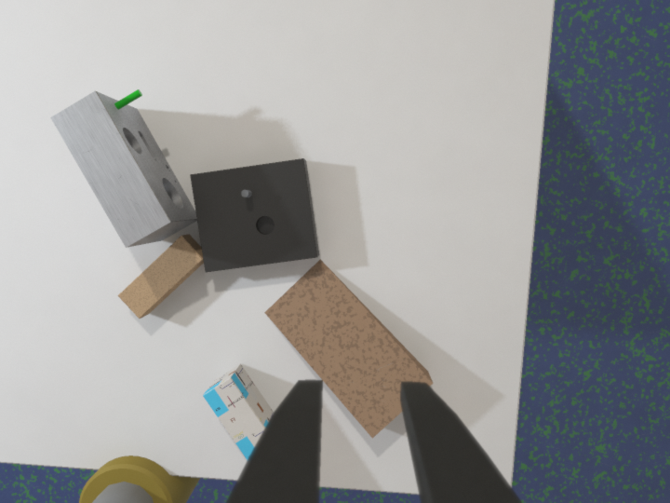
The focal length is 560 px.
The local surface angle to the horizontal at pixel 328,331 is 14°.
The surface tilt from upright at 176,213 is 1°.
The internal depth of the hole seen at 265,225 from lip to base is 0.4 inches.
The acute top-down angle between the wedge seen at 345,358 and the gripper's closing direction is 45°.
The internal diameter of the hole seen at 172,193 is 1.2 inches.
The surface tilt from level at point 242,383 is 90°.
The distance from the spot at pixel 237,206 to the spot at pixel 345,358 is 6.5 inches.
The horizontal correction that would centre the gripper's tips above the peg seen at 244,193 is 4.4 inches.
